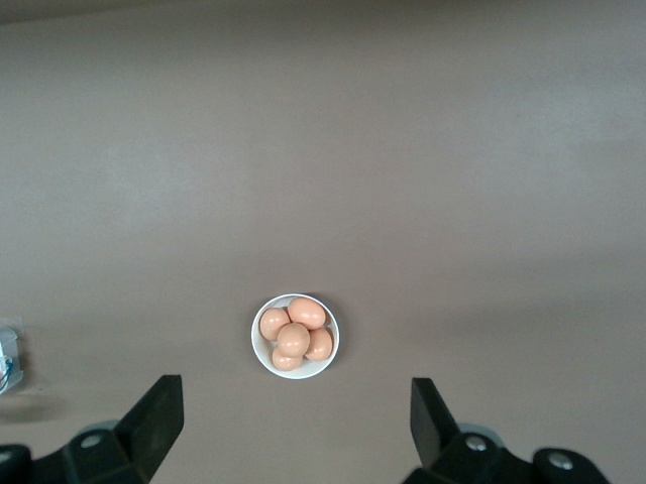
fingertips to the bowl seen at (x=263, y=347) under 50 centimetres? -> Yep.
gripper pushed 20 centimetres where it points... still short of the egg seen at (x=306, y=312)? -> Yep.
